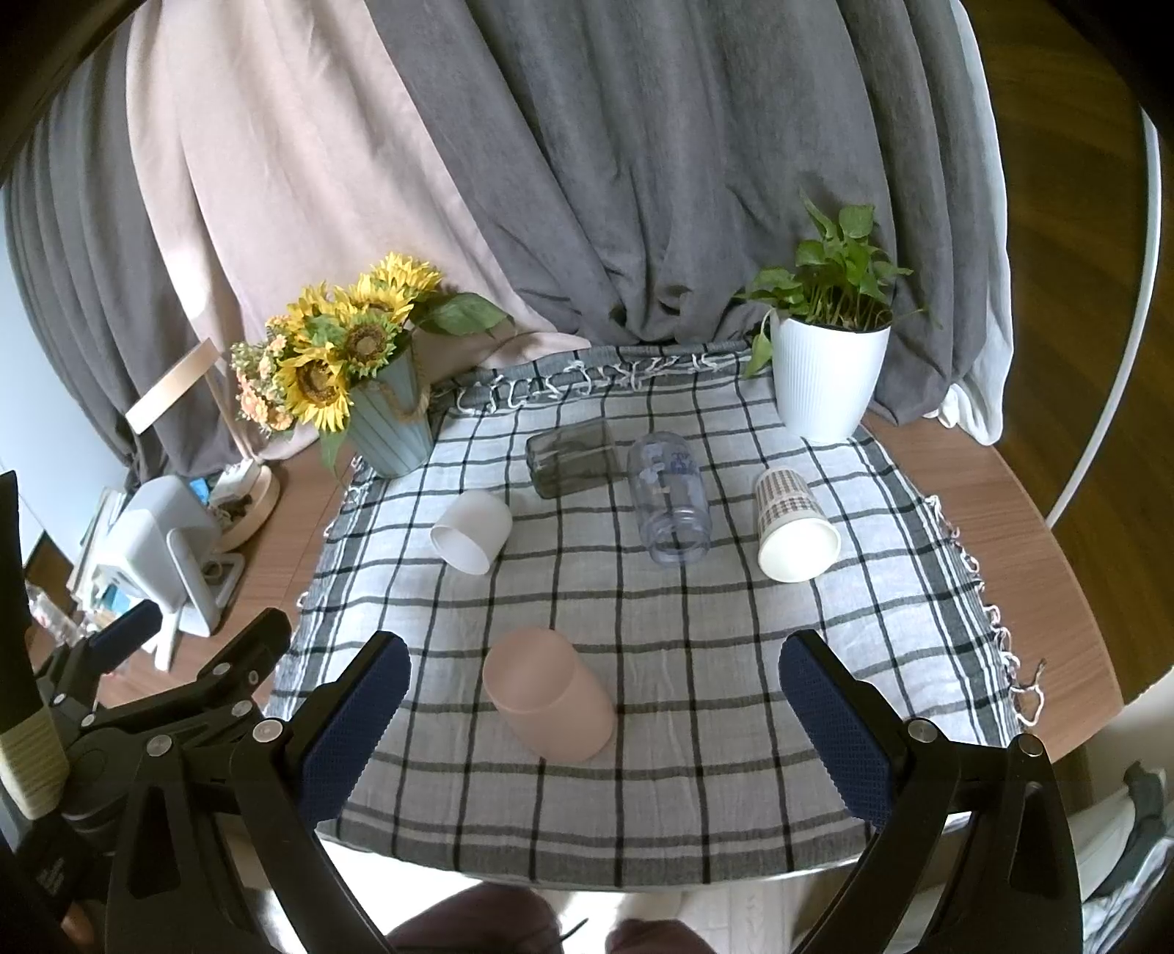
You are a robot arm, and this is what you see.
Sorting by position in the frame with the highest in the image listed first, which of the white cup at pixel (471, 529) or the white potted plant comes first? the white potted plant
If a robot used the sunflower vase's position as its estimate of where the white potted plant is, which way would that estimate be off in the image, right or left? left
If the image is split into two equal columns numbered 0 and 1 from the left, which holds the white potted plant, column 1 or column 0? column 1
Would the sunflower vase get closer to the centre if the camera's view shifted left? yes
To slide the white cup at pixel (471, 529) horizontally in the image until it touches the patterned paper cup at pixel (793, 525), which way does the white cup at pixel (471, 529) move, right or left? right
